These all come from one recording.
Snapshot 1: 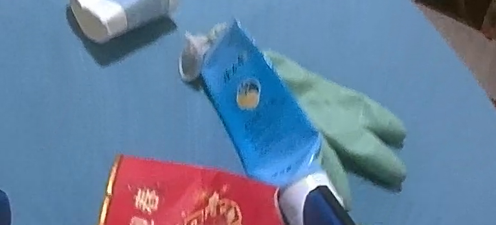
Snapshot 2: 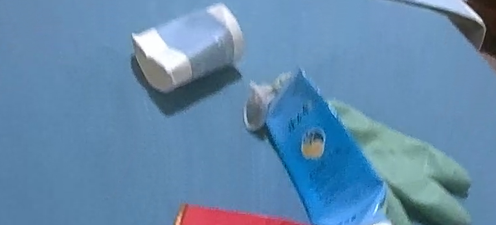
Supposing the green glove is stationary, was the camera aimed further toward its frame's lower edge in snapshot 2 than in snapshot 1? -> no
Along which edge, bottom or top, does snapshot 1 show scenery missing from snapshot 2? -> bottom
